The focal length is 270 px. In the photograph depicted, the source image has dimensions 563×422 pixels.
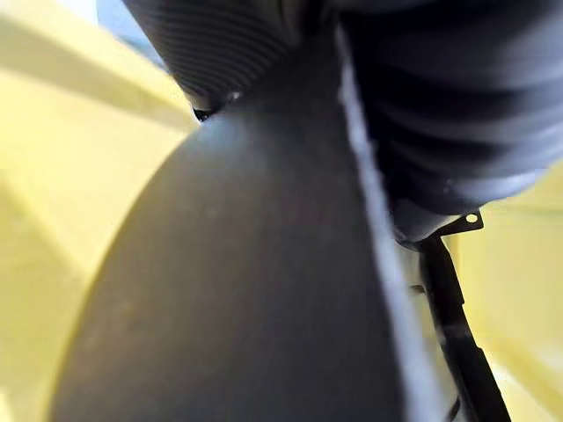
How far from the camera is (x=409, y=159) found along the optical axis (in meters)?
0.066

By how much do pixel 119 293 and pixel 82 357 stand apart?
19 millimetres

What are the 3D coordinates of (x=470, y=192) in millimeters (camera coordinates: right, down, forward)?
(45, -9, 69)

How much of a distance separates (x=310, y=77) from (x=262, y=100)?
0.60 inches

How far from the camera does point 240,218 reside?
0.213 feet

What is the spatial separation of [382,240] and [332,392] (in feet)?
0.117

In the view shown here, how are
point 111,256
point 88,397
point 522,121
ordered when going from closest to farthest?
point 522,121
point 88,397
point 111,256

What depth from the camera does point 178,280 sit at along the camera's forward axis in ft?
0.223

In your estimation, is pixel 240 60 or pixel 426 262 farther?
pixel 426 262

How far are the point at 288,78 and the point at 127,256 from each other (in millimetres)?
71

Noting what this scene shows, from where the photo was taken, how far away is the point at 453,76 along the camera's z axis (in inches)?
1.92

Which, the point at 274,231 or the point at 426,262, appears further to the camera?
the point at 426,262

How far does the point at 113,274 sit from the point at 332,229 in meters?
0.073

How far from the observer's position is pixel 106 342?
0.075m

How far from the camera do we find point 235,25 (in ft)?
0.210

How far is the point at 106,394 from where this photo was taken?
0.067 m

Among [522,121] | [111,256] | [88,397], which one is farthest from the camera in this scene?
[111,256]

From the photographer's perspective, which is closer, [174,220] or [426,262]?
[174,220]

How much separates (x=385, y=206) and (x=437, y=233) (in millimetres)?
64

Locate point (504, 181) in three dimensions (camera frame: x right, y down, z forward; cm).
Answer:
(5.2, -1.1, 6.6)

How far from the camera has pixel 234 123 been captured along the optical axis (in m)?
0.076

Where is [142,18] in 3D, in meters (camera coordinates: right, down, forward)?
(-0.036, -0.052, 0.069)

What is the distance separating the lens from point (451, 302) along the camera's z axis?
0.106m
